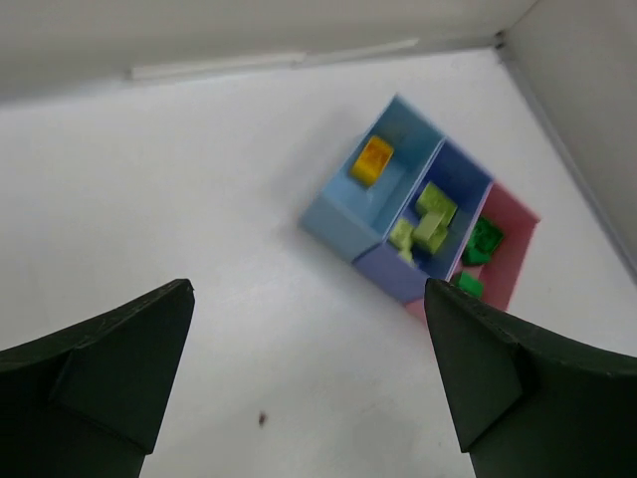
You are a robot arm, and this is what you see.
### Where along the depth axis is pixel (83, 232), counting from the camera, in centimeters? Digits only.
34.0

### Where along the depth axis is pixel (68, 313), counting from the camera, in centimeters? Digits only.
31.6

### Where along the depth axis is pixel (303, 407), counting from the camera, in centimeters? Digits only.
35.8

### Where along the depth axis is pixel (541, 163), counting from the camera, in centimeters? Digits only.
61.5

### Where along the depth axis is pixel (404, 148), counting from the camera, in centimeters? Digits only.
47.8

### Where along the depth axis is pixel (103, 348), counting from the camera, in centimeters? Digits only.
9.1

